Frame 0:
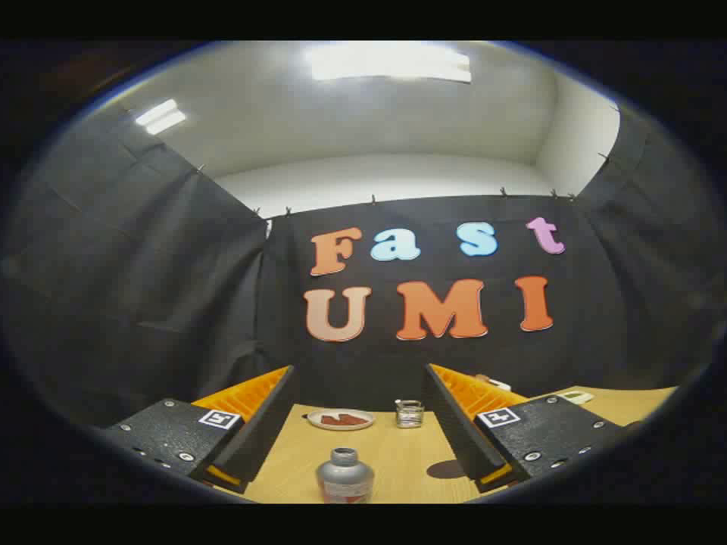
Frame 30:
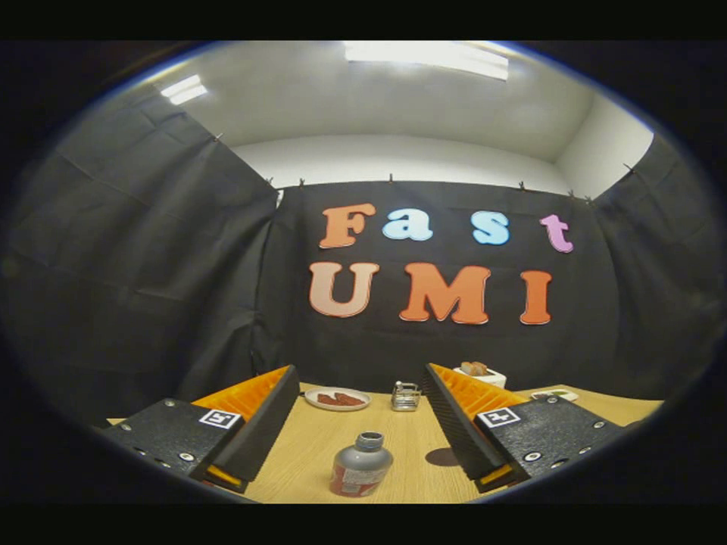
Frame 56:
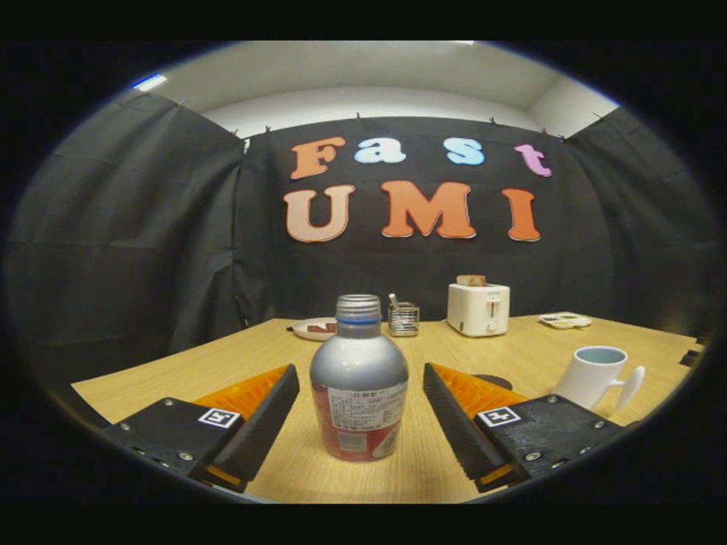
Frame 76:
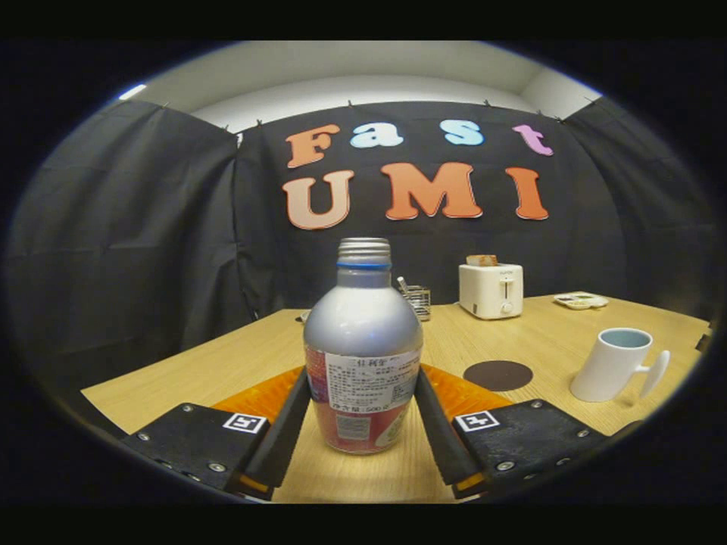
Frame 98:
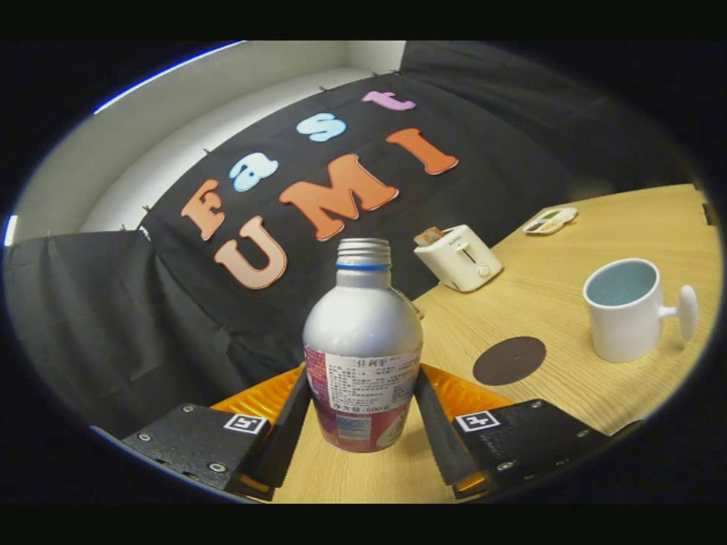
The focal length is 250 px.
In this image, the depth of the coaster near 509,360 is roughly 0.24 m.
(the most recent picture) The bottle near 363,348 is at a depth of 0.10 m.
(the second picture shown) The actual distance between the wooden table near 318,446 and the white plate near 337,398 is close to 0.32 m.
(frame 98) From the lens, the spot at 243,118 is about 0.91 m away.
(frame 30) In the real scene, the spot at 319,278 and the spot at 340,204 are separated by 0.46 m, point to point.
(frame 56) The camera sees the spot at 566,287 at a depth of 0.82 m.
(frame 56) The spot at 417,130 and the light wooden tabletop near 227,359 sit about 1.21 m from each other.
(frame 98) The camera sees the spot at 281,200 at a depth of 0.88 m.
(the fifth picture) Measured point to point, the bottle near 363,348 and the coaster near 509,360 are 0.23 m apart.
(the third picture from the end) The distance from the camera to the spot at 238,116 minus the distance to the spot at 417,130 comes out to 0.29 m.
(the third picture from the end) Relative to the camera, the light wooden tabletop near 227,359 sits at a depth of 0.41 m.
